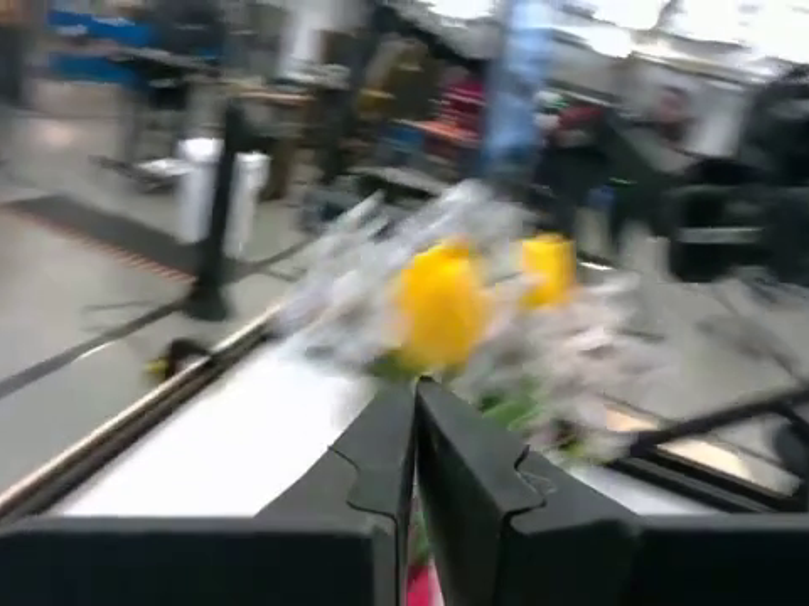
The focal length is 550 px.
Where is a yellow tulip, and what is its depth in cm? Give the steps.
Position in the image: (440, 285)
Opposite edges: (436, 246), (448, 365)
Apparent size = sqrt((448 - 436)^2 + (365 - 246)^2) = 120 px
Real size ≈ 4.7 cm
Depth = focal length * real size / apparent size = 550 * 4.7 / 120 = 21.5 cm
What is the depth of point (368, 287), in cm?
20.3
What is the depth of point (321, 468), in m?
0.069
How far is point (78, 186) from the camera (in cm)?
387.7
